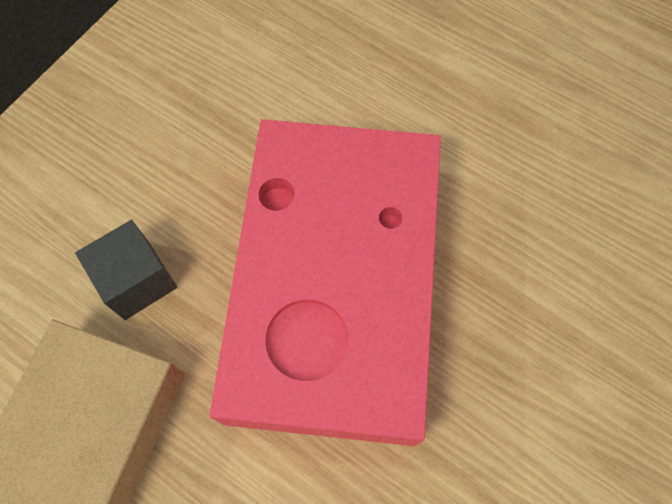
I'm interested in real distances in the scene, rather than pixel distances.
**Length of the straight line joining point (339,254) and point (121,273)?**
0.112 metres.

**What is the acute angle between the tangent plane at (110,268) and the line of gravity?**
90 deg.

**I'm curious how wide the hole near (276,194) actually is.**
0.019 metres.

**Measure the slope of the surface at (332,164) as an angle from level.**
0 deg.

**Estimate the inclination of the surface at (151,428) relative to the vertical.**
0 deg.

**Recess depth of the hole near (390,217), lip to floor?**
0.010 metres.

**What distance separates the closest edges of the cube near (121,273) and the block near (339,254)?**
0.039 metres.

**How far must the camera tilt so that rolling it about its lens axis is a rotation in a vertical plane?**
69 deg.

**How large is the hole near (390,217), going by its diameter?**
0.012 metres.

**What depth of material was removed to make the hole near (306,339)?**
0.006 metres.

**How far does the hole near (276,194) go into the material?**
0.012 metres.

